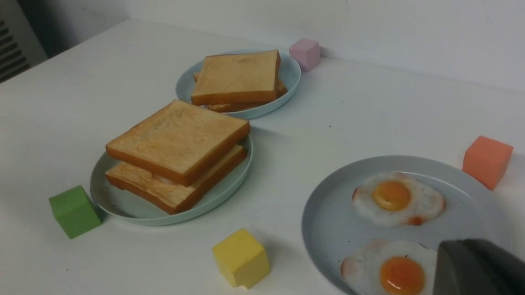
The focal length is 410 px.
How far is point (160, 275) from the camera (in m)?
0.392
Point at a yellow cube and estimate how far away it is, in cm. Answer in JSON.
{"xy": [241, 258], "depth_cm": 35.2}
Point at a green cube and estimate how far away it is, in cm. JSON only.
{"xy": [75, 211], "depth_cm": 42.2}
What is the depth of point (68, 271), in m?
0.406
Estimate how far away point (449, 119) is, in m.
0.521
